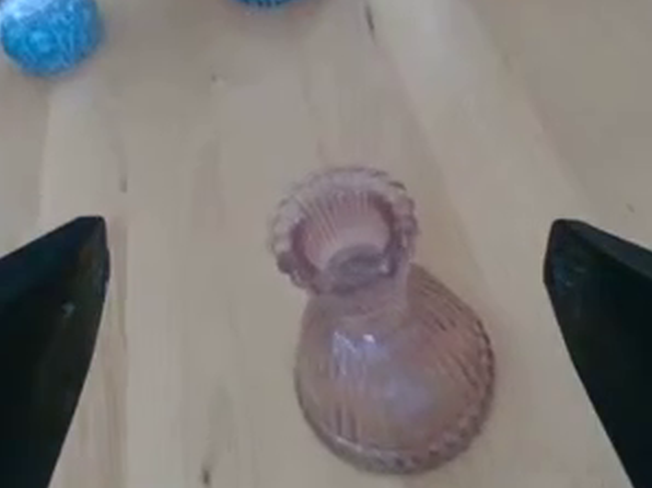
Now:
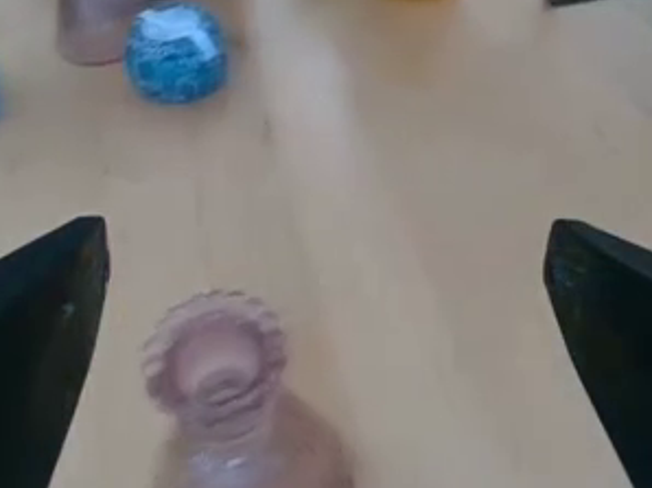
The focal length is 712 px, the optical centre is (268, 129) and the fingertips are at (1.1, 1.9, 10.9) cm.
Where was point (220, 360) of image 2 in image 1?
[348, 235]
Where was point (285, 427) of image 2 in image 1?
[419, 303]
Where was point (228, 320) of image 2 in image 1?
[354, 194]
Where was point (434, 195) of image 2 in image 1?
[555, 67]
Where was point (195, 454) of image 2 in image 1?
[333, 330]
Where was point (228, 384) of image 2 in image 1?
[359, 259]
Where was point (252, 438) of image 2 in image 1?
[388, 312]
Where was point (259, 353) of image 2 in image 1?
[388, 223]
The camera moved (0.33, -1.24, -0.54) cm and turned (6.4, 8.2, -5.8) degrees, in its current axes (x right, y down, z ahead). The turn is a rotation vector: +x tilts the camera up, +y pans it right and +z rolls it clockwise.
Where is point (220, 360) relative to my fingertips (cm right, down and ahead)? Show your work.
In image 1: (348, 235)
Lens distortion: small
Corrected for the turn = (348, 235) rotated by (-6.4, -8.2, 5.8) degrees = (231, 320)
Disparity in y = 320 - 360 = -40 px
Pixels from centre = 320 - 129 = 191 px
Depth = (focal length * move down - pixels from centre * move ahead) / disparity = (712 * (-1.24) - 191 * (-0.54)) / (-40) = (-882.88 - (-103.14)) / (-40) = -779.74 / (-40) = 19.5 cm
Right of the camera = (x - centre x) * depth / focal length = (220 - 268) * 19.5 / 712 = -1.3 cm
Down from the camera = (y - centre y) * depth / focal length = (360 - 129) * 19.5 / 712 = 6.3 cm
Offset = (right, down, depth) - fingertips = (-1.3, 6.3, 19.5) - (1.1, 1.9, 10.9) = (-2.4, 4.4, 8.6) cm
Would the fingertips close on that exact spot? no
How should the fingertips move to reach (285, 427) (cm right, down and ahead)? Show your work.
In image 1: (419, 303)
Lens distortion: small
Corrected for the turn = (419, 303) rotated by (-6.4, -8.2, 5.8) degrees = (296, 396)
Disparity in y = 396 - 427 = -31 px
Pixels from centre = 396 - 129 = 267 px
Depth = (focal length * move down - pixels from centre * move ahead) / disparity = (712 * (-1.24) - 267 * (-0.54)) / (-31) = (-882.88 - (-144.18)) / (-31) = -738.7 / (-31) = 23.8 cm
Right of the camera = (x - centre x) * depth / focal length = (285 - 268) * 23.8 / 712 = 0.6 cm
Down from the camera = (y - centre y) * depth / focal length = (427 - 129) * 23.8 / 712 = 10.0 cm
Offset = (right, down, depth) - fingertips = (0.6, 10.0, 23.8) - (1.1, 1.9, 10.9) = (-0.5, 8.1, 12.9) cm
Would the fingertips close on that exact spot? no
